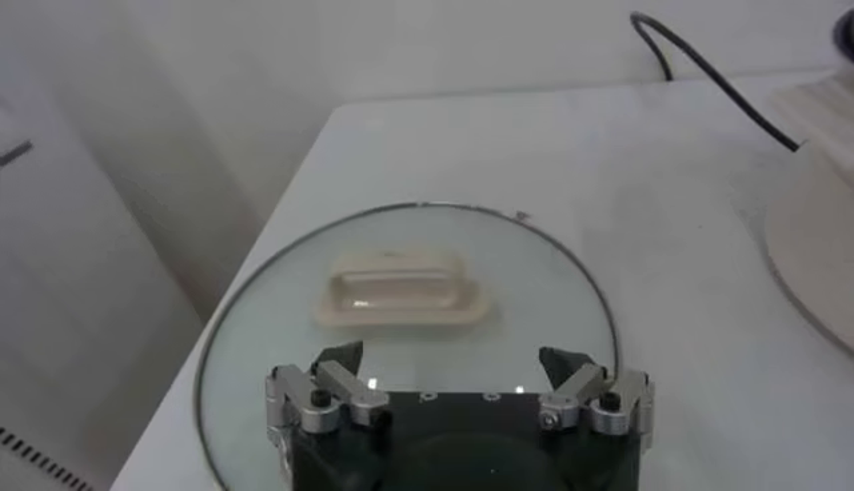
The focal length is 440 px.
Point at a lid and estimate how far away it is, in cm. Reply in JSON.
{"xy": [550, 308], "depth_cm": 31.1}
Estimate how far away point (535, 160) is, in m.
0.460
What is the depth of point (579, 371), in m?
0.174
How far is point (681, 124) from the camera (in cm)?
48.3
